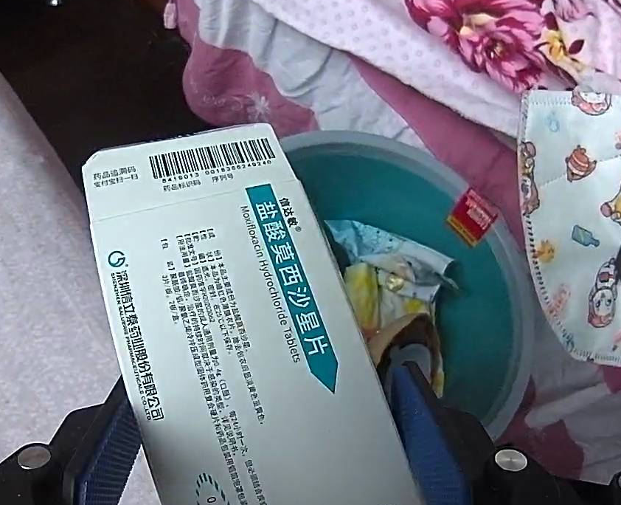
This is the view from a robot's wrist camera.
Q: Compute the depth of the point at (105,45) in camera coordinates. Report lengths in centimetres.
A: approximately 91.1 centimetres
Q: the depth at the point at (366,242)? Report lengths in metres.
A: approximately 0.371 metres
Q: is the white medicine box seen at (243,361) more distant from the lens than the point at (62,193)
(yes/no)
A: no
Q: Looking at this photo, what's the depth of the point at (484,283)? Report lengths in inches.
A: approximately 12.8 inches
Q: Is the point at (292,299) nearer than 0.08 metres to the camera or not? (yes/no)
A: no
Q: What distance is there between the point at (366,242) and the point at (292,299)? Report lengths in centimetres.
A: approximately 26.8 centimetres
